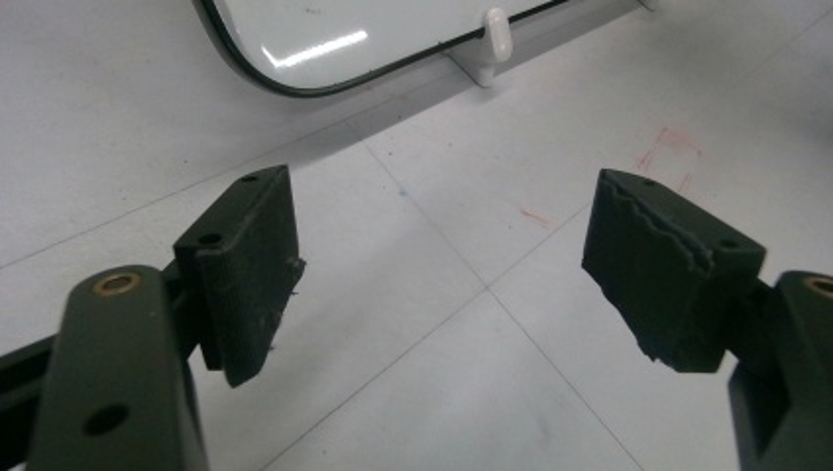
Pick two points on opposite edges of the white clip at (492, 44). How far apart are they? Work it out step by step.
True size ≈ 2.8 cm
Endpoints: (467, 71), (509, 27)
Size in pixels = √((509 - 467)² + (71 - 27)²) = 61 px
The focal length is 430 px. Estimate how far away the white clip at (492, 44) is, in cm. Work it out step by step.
Distance from the camera = focal length × true size / size in pixels = 430 × 2.8 / 61 = 19.7 cm
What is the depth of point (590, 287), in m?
0.173
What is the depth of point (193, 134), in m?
0.164
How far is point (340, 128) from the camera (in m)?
0.182
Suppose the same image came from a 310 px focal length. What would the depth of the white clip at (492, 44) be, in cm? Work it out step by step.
Distance from the camera = focal length × true size / size in pixels = 310 × 2.8 / 61 = 14.2 cm
